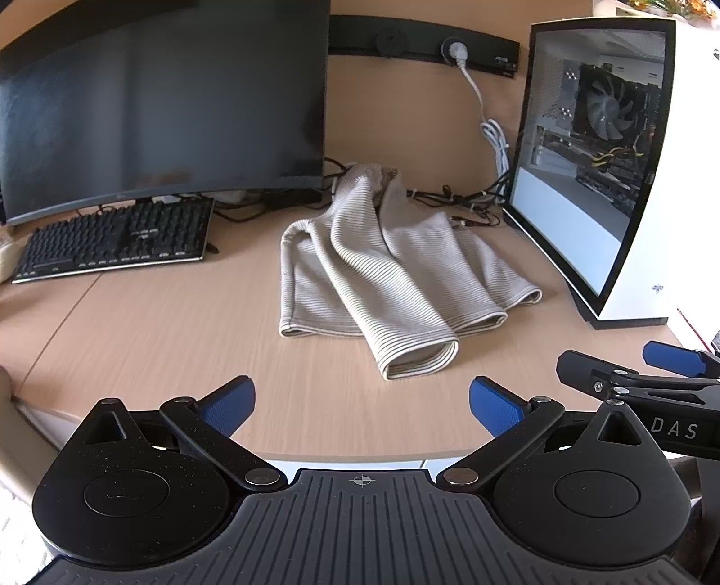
How far off is point (176, 345) from whoever took this picture? [meters] -> Around 0.313 meters.
Range to point (110, 335)? [meters] -> That's 0.310 meters.
Which has the larger depth value, point (282, 402) or point (122, 109)? -> Point (122, 109) is more distant.
Estimate the camera's range to point (498, 369). [meters] -> It's 0.325 meters away.
Can you tell if point (465, 19) is closer to the camera than point (176, 415)? -> no
